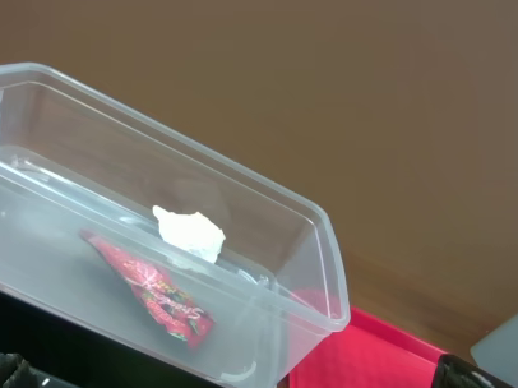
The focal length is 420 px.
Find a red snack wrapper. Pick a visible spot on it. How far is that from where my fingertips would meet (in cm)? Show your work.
Where the fingertips would meet: pixel (231, 376), depth ≈ 9.5 cm
Red snack wrapper: pixel (177, 315), depth ≈ 28.1 cm
Ahead = object depth − fingertip depth = 28.1 − 9.5 = 18.6 cm
Right of the fingertips ≈ -3.8 cm
Down from the fingertips ≈ 2.5 cm
Total distance = √(ahead² + right² + down²) = √(18.6² + (-3.8)² + 2.5²) = 19.1 cm
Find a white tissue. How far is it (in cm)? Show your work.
Position in the image: (189, 232)
Edge pixels: (153, 214), (221, 245)
Size in the image = √((221 − 153)² + (245 − 214)²) = 75 px
True size ≈ 6.9 cm
Distance from the camera = focal length × true size ÷ size in the image = 420 × 6.9 ÷ 75 = 38.6 cm
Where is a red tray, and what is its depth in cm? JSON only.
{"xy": [362, 379], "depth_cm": 39.5}
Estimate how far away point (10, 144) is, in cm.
39.0
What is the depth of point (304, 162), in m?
0.602
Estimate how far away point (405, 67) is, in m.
0.535
